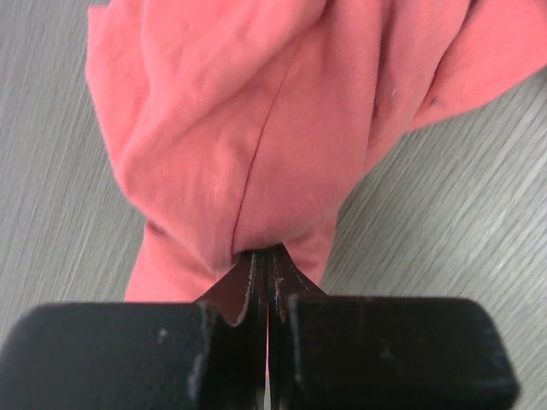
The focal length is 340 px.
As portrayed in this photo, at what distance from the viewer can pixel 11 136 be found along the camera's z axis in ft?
0.89

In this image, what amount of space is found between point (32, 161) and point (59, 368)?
0.973 ft

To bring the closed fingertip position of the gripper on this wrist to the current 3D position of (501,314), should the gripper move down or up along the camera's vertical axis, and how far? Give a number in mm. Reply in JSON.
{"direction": "down", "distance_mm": 29}

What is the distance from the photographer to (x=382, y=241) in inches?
6.43

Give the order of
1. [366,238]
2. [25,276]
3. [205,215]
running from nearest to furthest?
[205,215]
[366,238]
[25,276]

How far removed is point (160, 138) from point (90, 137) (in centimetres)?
13.6

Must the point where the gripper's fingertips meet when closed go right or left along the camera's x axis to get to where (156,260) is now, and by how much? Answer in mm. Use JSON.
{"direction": "left", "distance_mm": 59}

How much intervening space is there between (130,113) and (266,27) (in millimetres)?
76

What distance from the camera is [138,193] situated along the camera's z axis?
0.14 m

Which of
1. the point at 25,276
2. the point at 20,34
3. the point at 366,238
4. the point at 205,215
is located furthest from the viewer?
the point at 25,276

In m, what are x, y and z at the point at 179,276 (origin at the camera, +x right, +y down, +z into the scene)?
(-0.049, 0.036, 0.173)

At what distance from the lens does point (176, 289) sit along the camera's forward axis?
0.577ft

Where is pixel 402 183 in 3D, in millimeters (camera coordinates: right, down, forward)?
(60, -11, 158)

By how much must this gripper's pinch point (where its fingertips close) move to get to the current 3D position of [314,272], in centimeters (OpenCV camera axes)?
(2.3, 1.3, 1.4)

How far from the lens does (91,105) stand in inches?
9.22

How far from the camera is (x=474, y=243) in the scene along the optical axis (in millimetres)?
148

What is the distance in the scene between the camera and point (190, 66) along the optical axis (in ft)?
0.43

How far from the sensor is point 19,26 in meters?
0.26

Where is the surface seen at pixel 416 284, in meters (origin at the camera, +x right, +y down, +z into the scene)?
(0.068, 0.037, 0.159)

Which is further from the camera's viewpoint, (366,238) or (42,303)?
(42,303)

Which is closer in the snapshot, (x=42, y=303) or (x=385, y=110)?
(x=385, y=110)

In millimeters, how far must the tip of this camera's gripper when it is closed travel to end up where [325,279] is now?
45

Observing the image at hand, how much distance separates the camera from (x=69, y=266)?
25.7 cm

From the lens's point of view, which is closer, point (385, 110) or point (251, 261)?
point (251, 261)

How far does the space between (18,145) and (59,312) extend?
1.008 feet

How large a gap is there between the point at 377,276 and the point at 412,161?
0.06 meters

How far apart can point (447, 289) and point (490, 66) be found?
0.316 feet
